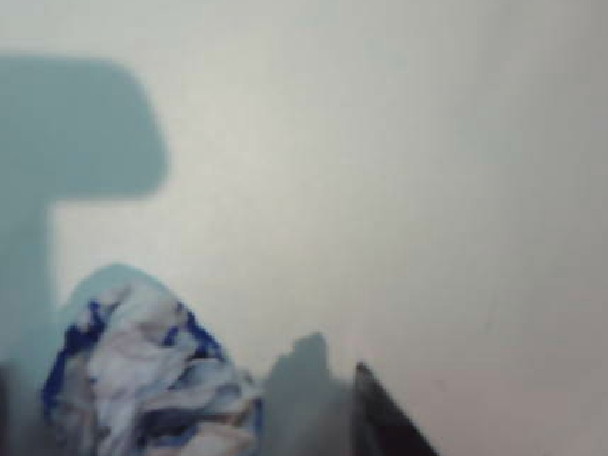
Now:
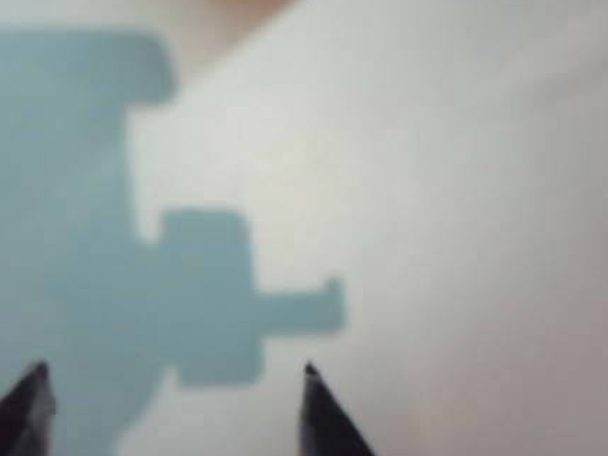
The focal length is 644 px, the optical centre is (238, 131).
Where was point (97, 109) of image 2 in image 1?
out of view
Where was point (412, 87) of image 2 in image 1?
out of view
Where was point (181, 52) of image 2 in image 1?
out of view
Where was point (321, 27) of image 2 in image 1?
out of view
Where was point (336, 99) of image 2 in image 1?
out of view
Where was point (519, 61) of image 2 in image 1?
out of view
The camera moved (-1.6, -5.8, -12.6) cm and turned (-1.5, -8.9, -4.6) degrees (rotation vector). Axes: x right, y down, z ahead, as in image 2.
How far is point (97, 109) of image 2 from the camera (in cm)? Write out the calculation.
In image 1: out of view, so can't triangulate
Depth by eye ≈ 23.7 cm
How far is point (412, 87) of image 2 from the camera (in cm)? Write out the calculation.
In image 1: out of view, so can't triangulate
Depth by eye ≈ 24.3 cm
